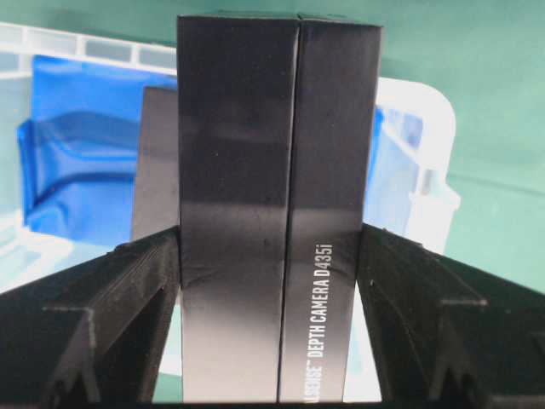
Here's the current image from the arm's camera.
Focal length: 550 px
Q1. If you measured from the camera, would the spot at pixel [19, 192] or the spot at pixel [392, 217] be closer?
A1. spot at pixel [392, 217]

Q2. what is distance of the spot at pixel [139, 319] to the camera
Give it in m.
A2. 0.129

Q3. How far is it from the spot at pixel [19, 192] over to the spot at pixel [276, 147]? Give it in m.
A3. 0.382

